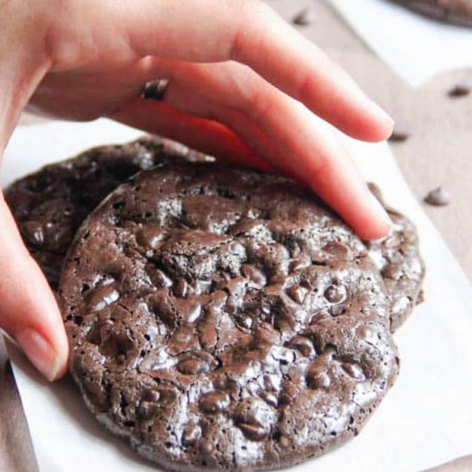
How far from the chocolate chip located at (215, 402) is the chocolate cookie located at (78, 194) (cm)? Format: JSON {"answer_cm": 10.1}
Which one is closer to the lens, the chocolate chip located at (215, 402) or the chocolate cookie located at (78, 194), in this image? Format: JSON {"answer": "chocolate chip"}
